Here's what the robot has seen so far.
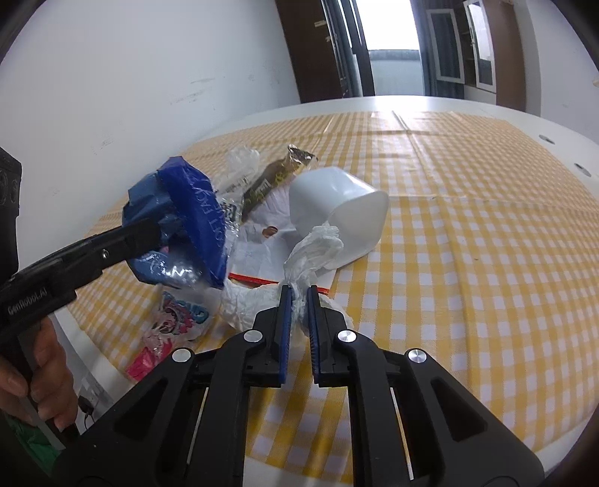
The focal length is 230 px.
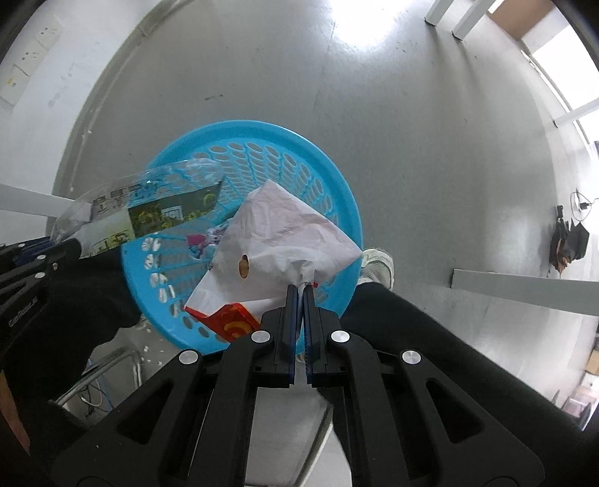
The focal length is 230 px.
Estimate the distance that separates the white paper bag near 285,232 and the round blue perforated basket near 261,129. around 14.2 cm
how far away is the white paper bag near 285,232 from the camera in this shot around 14.7 cm
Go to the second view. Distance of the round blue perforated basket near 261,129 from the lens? around 22.7 cm
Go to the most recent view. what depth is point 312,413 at around 44.6 cm
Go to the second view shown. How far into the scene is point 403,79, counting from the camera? around 50.3 cm
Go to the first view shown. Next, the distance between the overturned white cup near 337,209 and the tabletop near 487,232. around 16.3 cm
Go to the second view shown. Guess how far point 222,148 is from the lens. around 25.5 cm
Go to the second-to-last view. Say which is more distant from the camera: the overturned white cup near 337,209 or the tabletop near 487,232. the tabletop
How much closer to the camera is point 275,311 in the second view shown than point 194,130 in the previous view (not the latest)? 81.0 cm
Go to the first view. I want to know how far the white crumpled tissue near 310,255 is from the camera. around 12.8 cm
